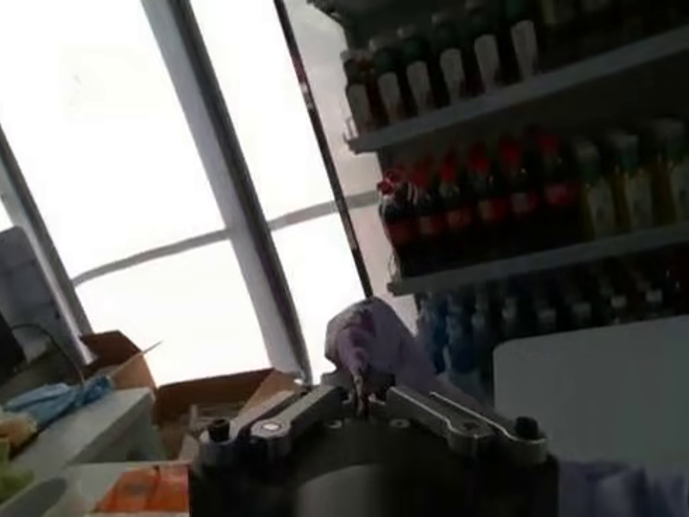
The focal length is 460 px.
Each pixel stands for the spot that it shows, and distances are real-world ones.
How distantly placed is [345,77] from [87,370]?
1897mm

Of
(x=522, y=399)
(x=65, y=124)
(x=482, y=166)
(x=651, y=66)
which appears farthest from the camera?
(x=65, y=124)

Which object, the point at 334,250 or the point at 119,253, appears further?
the point at 119,253

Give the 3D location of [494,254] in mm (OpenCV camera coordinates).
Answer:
(344, -8, 1075)

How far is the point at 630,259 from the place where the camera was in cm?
117.1

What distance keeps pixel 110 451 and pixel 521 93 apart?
1.007 meters

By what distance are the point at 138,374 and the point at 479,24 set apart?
1.904 meters

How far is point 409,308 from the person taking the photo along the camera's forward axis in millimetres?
1408

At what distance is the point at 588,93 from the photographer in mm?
1225

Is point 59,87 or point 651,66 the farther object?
point 59,87

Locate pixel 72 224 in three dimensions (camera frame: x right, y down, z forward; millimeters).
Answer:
(-1335, -169, 2215)

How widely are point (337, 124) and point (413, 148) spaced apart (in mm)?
323

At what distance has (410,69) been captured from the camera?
3.351ft

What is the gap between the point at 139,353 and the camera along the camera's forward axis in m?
2.080

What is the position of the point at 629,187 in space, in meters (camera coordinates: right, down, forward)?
(0.577, -0.143, 0.954)

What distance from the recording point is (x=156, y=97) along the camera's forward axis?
6.244 feet

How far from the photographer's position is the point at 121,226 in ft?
7.049

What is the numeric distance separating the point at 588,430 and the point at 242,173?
1.704 metres

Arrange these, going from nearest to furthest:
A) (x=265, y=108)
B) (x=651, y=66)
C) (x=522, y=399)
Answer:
(x=522, y=399)
(x=651, y=66)
(x=265, y=108)

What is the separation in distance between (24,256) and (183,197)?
2.539 feet

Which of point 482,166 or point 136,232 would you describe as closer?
point 482,166

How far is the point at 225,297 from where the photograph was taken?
6.981 feet

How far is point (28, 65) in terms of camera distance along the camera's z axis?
200.6 centimetres
